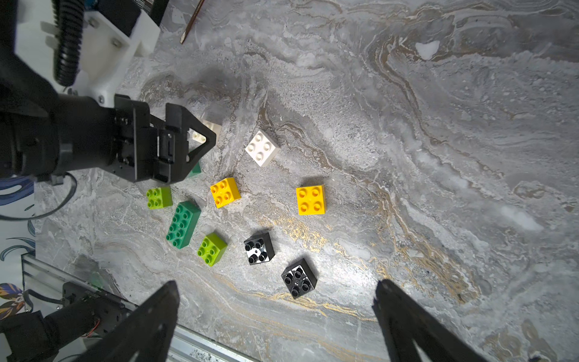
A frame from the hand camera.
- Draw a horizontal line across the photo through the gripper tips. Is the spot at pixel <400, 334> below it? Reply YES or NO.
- YES
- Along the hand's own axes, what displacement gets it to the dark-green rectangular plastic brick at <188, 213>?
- 14.4 cm left, 9.6 cm down, 19.0 cm forward
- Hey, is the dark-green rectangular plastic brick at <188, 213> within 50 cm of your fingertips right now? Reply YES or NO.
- YES
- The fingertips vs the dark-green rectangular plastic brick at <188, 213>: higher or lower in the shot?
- lower
